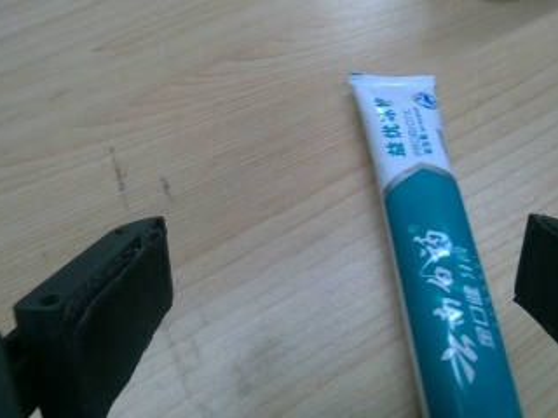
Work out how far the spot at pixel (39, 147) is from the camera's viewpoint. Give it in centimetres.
I'd estimate 21.5cm.
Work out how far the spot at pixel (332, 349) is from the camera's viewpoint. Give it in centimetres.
I'd estimate 15.0cm.
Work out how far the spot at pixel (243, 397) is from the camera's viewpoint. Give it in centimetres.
I'd estimate 14.7cm.
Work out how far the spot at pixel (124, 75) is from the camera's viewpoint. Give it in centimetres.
I'd estimate 23.2cm.
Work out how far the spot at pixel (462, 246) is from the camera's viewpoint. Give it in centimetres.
I'd estimate 13.8cm.
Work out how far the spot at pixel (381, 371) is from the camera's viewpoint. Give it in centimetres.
I'd estimate 14.3cm.
